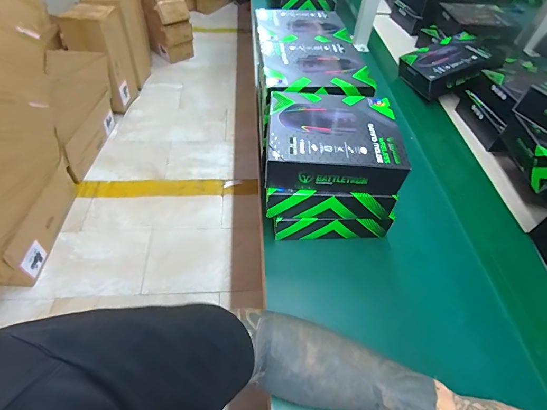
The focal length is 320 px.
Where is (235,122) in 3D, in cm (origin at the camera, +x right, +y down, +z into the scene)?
(-20.5, -45.3, 174.7)

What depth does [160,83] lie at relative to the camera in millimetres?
2008

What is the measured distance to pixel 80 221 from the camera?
134.1cm

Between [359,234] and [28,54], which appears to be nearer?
[359,234]

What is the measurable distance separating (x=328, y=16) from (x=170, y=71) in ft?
5.593

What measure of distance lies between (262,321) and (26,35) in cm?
131.5

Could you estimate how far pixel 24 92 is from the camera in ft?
3.522

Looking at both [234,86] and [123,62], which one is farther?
[234,86]

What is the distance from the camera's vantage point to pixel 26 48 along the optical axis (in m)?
1.098

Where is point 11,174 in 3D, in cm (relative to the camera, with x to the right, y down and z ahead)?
(-84.8, -9.9, 103.4)

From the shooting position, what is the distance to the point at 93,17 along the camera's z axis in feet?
4.931

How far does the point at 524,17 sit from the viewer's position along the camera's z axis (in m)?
1.190

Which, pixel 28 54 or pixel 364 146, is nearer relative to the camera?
pixel 364 146

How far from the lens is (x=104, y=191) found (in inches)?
57.15

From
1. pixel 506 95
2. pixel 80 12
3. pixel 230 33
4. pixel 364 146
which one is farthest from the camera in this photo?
pixel 230 33

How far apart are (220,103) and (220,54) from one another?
0.606 meters

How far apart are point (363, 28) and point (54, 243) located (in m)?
1.351

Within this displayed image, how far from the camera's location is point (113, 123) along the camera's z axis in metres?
1.690

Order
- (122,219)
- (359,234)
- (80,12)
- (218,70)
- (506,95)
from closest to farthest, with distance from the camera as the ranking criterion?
(359,234) → (506,95) → (122,219) → (80,12) → (218,70)

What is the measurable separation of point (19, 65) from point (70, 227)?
61.3 centimetres

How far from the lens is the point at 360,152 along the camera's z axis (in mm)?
415

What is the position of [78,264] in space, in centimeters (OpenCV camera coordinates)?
(-77.6, 23.6, 126.9)

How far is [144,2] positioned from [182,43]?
33.7 cm
